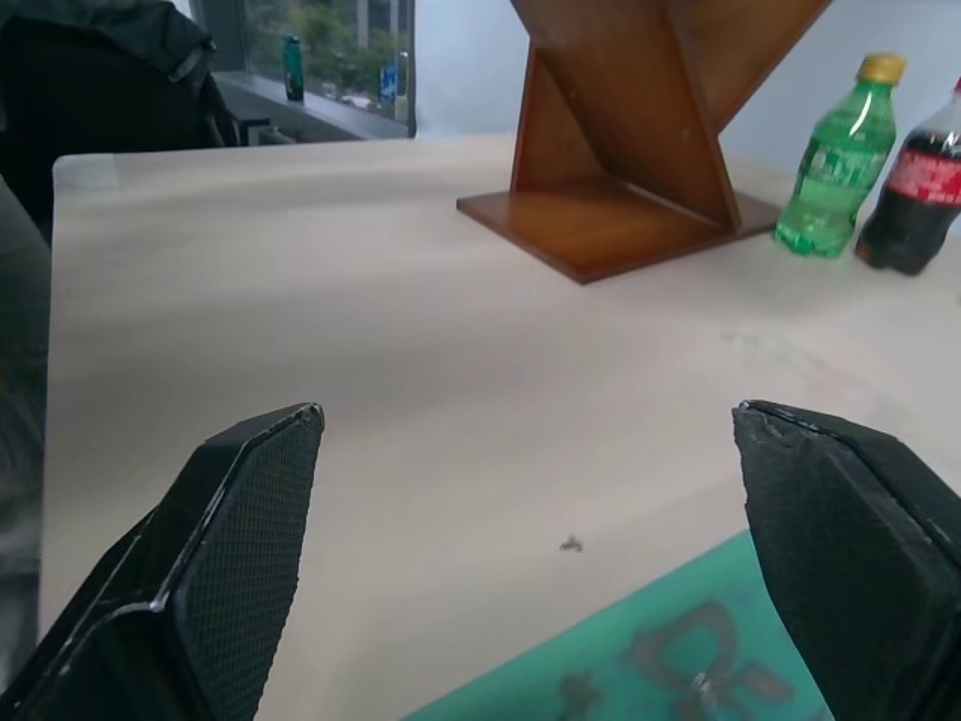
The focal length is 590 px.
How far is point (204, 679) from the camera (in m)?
0.060
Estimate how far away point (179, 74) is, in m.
1.142
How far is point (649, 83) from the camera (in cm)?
43.1
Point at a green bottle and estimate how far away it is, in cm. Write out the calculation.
Location: (852, 141)
Edges: (812, 138), (882, 169)
Apparent size = √((882 − 812)² + (169 − 138)²) = 77 px
Actual size ≈ 5.9 cm
Depth = focal length × actual size / apparent size = 590 × 5.9 / 77 = 45.2 cm
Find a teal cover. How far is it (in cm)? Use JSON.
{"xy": [695, 646], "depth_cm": 17.4}
